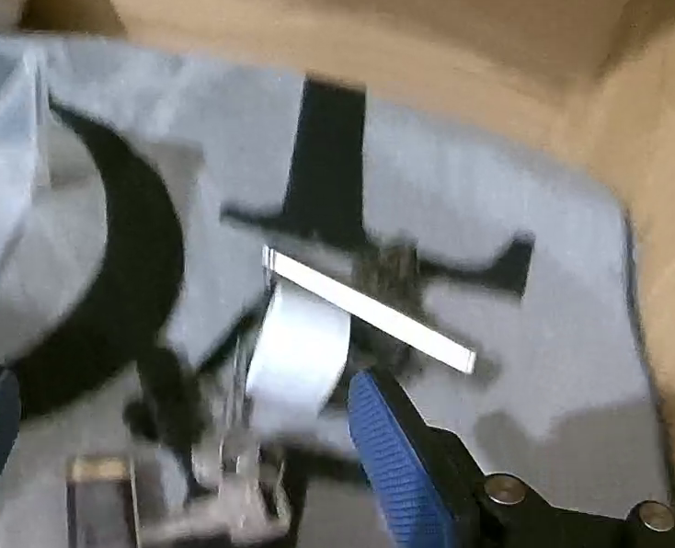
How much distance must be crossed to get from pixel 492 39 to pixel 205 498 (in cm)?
34.8

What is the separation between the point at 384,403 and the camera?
0.334 ft

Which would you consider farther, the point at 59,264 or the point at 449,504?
the point at 59,264

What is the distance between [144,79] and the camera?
317mm

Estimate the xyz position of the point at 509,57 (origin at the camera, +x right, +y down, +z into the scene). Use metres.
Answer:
(0.134, -0.152, 0.384)

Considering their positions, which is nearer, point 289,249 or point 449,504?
point 449,504

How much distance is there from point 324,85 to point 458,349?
212mm

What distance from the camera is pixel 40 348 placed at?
19.5 centimetres

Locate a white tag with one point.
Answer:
[300, 351]

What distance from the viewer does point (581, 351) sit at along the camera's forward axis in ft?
0.918

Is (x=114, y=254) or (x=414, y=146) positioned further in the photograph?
(x=414, y=146)

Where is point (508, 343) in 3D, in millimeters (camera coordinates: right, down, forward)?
(85, 34, 269)

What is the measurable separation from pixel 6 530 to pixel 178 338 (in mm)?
101

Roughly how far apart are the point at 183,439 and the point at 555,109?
0.365m

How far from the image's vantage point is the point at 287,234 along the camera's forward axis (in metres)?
0.273

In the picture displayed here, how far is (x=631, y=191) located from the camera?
33.3cm

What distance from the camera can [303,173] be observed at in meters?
0.305

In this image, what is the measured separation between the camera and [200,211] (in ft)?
0.876
